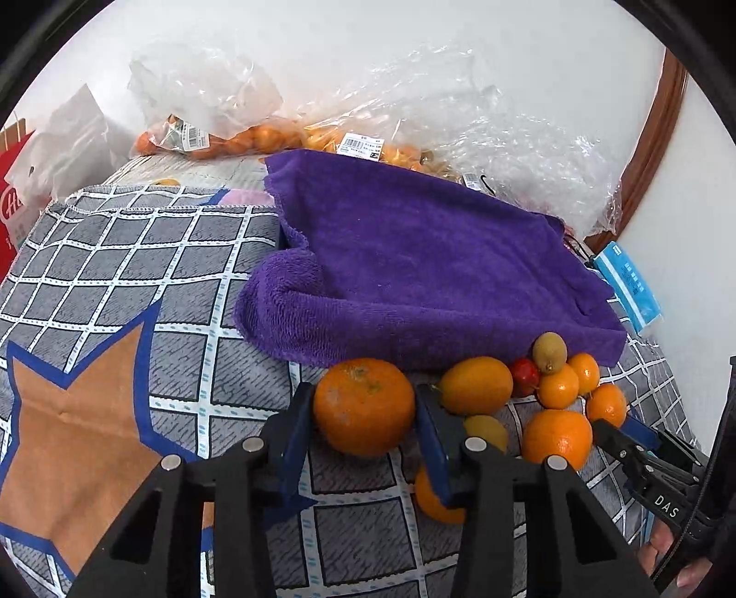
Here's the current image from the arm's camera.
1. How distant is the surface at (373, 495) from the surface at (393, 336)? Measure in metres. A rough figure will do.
0.07 m
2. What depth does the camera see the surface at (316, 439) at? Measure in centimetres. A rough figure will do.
11 cm
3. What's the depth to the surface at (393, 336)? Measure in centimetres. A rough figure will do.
13 cm
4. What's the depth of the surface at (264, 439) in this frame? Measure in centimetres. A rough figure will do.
8 cm
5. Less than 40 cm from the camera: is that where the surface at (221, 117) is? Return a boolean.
True
